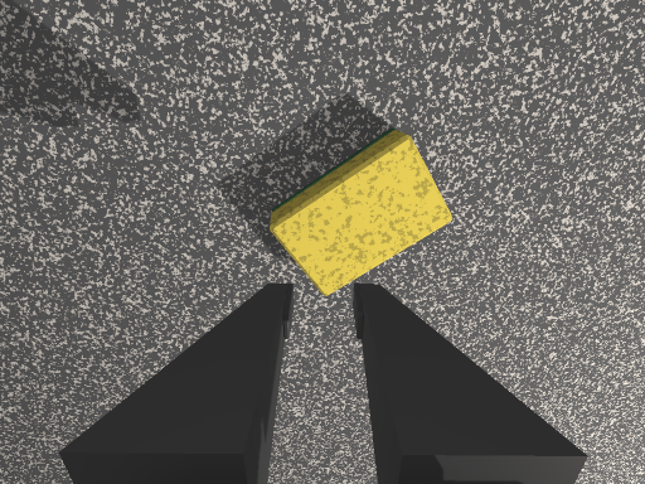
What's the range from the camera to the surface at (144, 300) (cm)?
22.8 cm

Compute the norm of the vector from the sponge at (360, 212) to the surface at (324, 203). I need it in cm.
2.0 cm

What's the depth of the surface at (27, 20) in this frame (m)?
0.159 m

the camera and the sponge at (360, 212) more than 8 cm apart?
yes

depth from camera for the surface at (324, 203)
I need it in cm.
18.0 cm

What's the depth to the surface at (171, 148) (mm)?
188 mm

